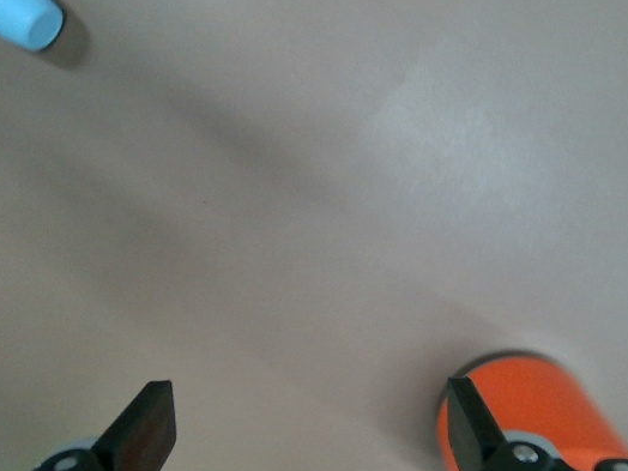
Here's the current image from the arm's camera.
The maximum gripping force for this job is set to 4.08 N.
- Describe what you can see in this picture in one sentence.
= Two black gripper fingers reach in from the bottom edge over a plain greyish surface, with a rounded orange object at the lower right and a light blue cylindrical object in the upper left corner.
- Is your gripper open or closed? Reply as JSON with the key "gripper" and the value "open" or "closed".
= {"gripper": "open"}
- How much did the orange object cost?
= I can't tell the orange object's price from a photo.
- Now find how far the can @ (543, 405) is from the spot at (386, 130). I need it in millimeters. Number only.
= 320
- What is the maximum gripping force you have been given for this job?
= The maximum gripping force is 4.08 N.
- In this picture, how far from the camera is the can @ (543, 405)? I need it in millimeters. Number only.
= 442
